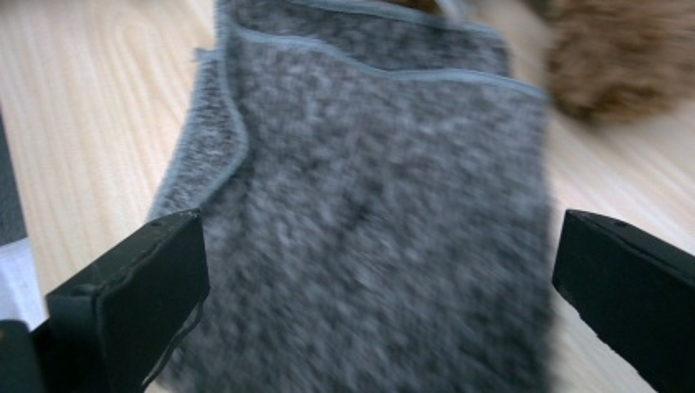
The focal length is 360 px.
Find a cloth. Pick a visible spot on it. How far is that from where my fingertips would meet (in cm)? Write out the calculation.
Where the fingertips would meet: pixel (375, 217), depth ~ 11.2 cm
Cloth: pixel (369, 221), depth ~ 12.8 cm
Ahead = object depth - fingertip depth = 12.8 - 11.2 = 1.6 cm
Right of the fingertips ~ -0.1 cm
Down from the fingertips ~ 0.3 cm
Distance = sqrt(ahead**2 + right**2 + down**2) = sqrt(1.6**2 + (-0.1)**2 + 0.3**2) = 1.6 cm
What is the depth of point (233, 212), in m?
0.135
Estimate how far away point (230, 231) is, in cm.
12.9
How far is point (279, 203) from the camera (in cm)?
13.6
